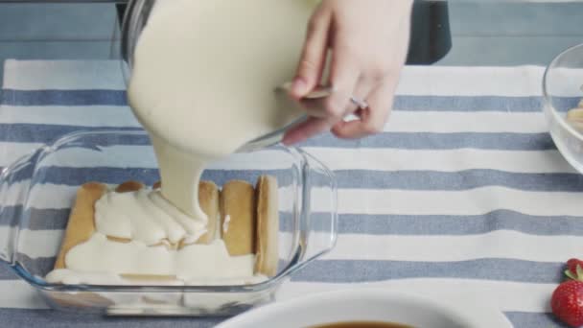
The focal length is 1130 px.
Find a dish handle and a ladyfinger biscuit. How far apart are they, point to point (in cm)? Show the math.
Dish handle: pixel (316, 212), depth ~ 112.5 cm
Ladyfinger biscuit: pixel (267, 226), depth ~ 109.9 cm
Gap across the image ~ 5.1 cm
Depth gap = 112.5 - 109.9 = 2.6 cm
Straight-line distance = sqrt(gap across the image**2 + depth gap**2) = sqrt(5.1**2 + 2.6**2) = 5.7 cm
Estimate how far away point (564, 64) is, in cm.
124.8
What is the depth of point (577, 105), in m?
1.23
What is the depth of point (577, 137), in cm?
113.5
